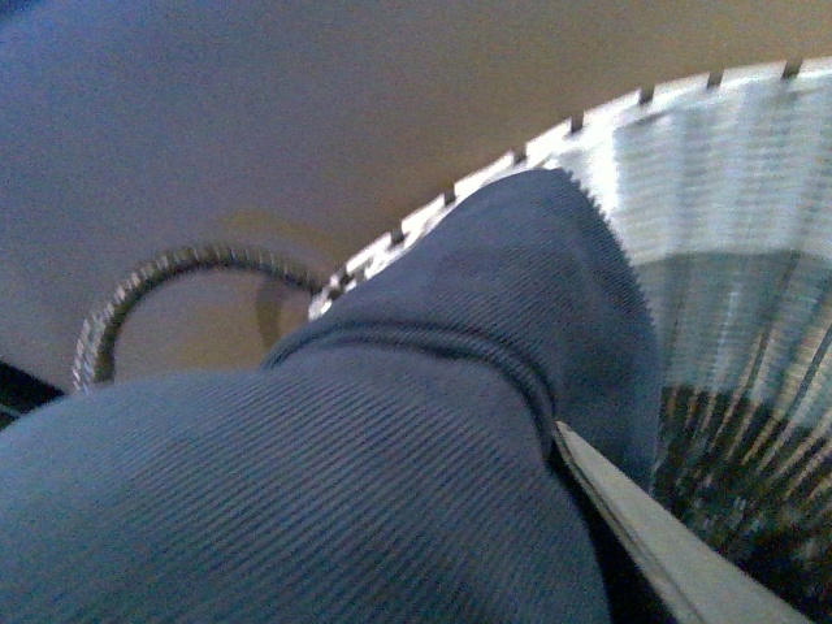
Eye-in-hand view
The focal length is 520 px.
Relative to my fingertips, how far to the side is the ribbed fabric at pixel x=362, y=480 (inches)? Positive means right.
-0.5
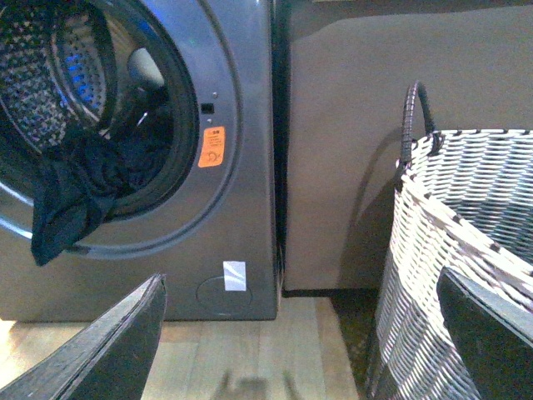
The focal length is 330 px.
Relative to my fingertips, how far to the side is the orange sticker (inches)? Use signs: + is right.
-3.0
